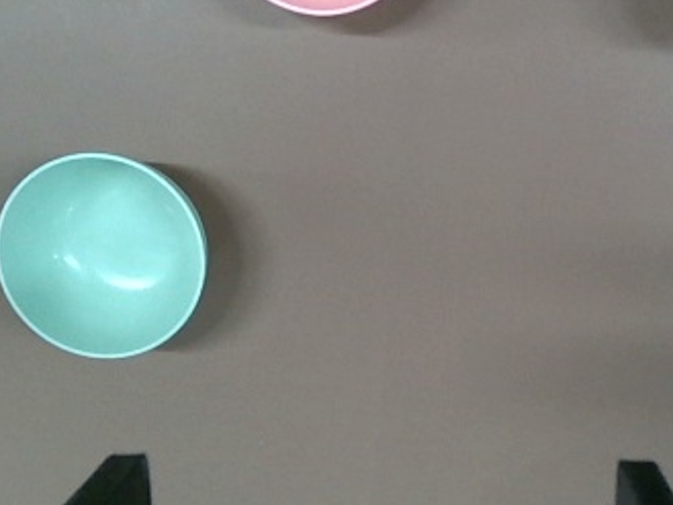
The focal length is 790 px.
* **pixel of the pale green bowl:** (101, 256)
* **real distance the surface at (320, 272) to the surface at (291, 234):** 3.4 centimetres
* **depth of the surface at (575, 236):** 53.6 centimetres
